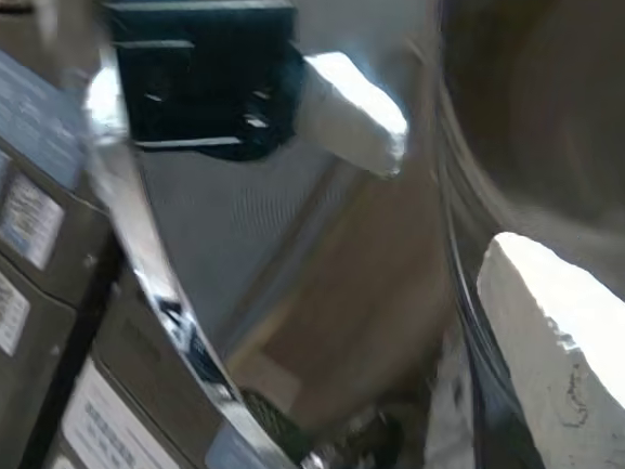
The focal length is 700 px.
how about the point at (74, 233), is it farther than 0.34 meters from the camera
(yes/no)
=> Yes
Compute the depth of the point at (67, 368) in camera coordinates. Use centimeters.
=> 86.1 centimeters
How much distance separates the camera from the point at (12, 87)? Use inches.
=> 33.0 inches
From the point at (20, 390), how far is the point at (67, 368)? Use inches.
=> 3.0 inches
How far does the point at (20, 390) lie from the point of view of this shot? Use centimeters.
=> 86.4 centimeters
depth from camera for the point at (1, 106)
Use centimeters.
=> 84.7 centimeters
